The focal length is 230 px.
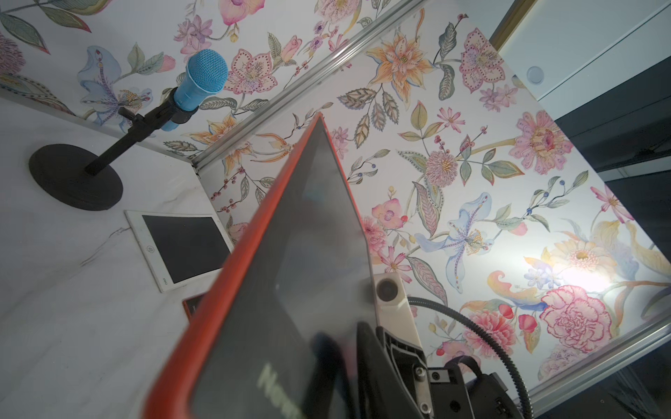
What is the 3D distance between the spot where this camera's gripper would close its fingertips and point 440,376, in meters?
0.130

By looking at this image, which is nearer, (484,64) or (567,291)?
(567,291)

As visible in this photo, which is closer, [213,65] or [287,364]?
[287,364]

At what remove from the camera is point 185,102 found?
1.192ft

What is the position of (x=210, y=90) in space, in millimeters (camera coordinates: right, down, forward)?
(-170, -149, 326)

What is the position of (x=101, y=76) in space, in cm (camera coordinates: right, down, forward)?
(-42.4, -22.0, 43.0)

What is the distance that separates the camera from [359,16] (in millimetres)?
679

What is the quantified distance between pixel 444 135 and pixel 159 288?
2.498ft

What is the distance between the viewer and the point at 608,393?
2.099 ft

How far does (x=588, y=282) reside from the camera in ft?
2.006

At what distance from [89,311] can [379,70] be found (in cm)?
82.2

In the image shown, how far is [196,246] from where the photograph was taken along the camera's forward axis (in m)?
0.527

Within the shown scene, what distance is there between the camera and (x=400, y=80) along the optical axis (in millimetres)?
727

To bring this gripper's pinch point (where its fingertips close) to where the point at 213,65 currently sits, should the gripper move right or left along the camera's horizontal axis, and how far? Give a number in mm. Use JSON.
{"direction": "left", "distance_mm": 155}

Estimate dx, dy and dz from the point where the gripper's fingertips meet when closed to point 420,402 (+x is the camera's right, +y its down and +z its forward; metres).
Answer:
(0.056, 0.067, 0.054)

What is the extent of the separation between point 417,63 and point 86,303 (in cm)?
88.5

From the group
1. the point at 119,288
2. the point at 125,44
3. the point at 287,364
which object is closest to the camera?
the point at 287,364

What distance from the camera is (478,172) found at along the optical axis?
26.47 inches

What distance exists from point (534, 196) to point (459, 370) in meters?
0.673

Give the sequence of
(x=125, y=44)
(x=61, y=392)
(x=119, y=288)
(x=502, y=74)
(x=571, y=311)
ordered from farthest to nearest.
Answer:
(x=502, y=74), (x=571, y=311), (x=125, y=44), (x=119, y=288), (x=61, y=392)

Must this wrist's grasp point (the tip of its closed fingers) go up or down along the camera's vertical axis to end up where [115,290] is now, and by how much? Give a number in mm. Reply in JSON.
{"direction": "down", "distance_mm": 64}

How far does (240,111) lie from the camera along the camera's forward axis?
28.15 inches

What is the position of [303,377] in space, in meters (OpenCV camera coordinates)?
(-0.008, 0.047, 0.068)

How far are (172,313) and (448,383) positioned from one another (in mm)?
416

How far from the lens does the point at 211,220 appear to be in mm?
637

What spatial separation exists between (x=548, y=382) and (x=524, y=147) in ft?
1.908
